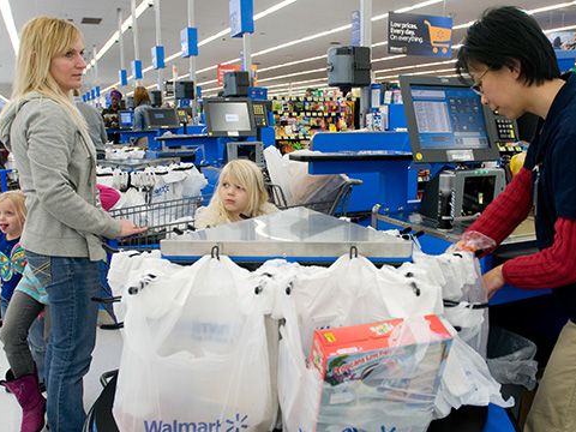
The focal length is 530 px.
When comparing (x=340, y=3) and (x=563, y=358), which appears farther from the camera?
(x=340, y=3)

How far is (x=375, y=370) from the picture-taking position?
95cm

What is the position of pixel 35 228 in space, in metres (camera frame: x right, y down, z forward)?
(-0.92, 0.05, 2.00)

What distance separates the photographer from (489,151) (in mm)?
2230

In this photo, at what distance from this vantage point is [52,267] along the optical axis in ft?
6.58

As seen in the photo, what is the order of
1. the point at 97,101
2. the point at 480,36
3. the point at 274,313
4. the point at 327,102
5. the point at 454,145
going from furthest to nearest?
the point at 97,101 → the point at 327,102 → the point at 454,145 → the point at 480,36 → the point at 274,313

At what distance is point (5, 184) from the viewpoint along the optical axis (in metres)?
5.38

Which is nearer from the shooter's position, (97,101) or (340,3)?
(340,3)

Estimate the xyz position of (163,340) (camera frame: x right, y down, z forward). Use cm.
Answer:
(-25, 25, 108)

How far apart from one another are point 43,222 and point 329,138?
1.46 metres

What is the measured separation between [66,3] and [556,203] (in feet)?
48.3

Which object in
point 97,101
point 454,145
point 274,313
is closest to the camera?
point 274,313

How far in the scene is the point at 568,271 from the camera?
1.31 meters

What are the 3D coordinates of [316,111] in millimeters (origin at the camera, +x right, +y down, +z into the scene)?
(577, -2131, 10789)

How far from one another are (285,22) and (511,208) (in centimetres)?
1485

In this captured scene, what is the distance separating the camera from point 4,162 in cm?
765

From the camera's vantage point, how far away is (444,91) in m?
2.22

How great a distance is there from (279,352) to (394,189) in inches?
59.9

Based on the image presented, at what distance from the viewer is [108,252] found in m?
2.33

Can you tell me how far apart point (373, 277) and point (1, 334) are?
6.80ft

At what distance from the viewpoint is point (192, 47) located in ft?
30.2

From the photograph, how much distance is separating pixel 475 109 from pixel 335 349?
5.55 ft

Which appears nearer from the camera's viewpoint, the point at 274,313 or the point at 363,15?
the point at 274,313
